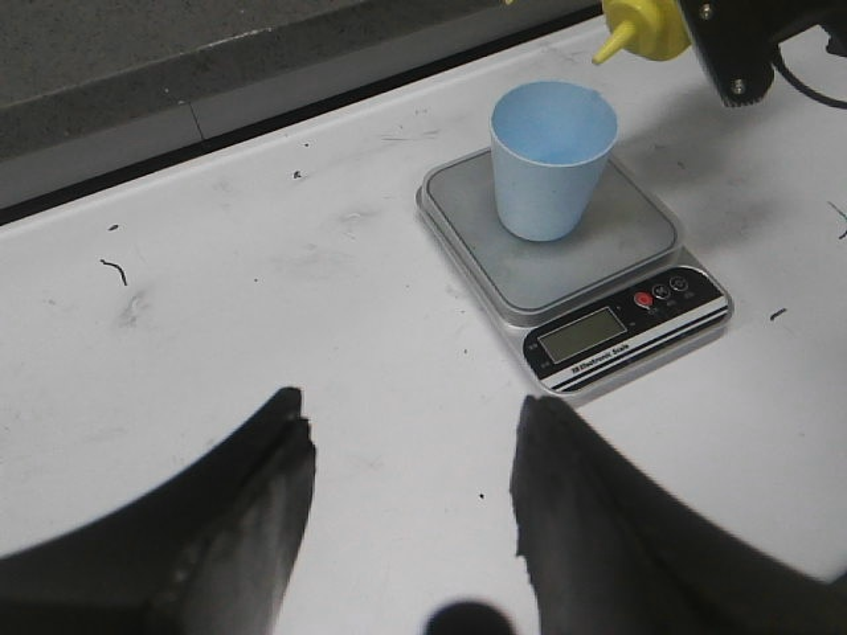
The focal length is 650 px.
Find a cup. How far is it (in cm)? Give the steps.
Location: (553, 128)
Endpoints: (553, 81), (553, 238)
Span in pixels = 238 - 81 = 157 px
Real span ~ 9.9 cm
Distance from the camera = focal length * real span / span in pixels = 650 * 9.9 / 157 = 41.0 cm
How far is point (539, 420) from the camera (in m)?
0.113
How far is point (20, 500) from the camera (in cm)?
38.5
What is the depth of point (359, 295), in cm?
46.3
